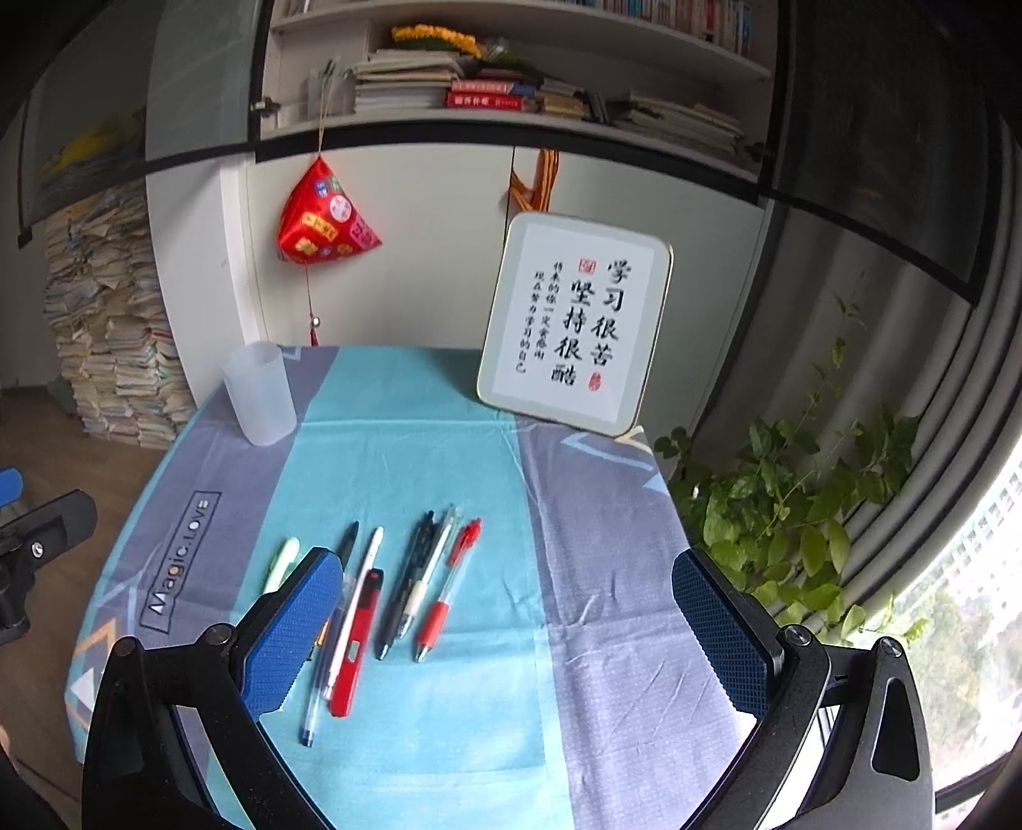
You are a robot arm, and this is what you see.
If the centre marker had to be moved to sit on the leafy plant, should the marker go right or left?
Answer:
Right
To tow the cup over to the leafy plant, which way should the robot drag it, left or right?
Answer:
Right
